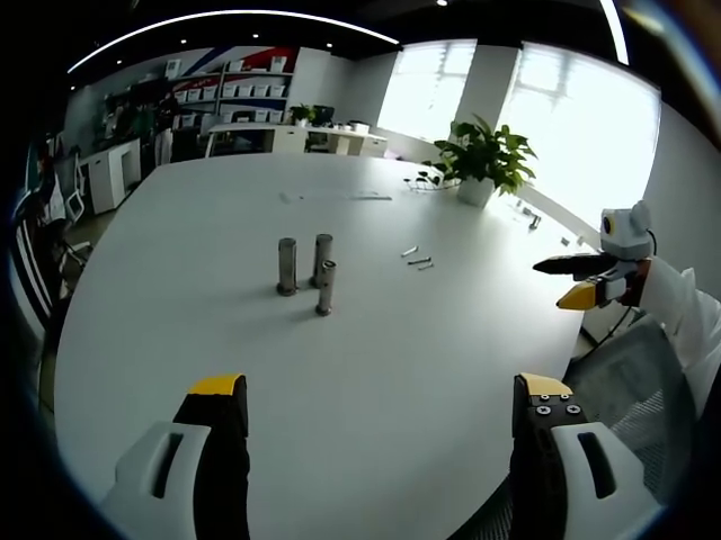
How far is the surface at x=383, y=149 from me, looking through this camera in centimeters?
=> 312.3 centimetres
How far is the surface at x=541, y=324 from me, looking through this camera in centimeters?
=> 33.2 centimetres
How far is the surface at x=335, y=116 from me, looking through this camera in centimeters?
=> 466.3 centimetres
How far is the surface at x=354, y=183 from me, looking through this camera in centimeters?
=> 67.3 centimetres
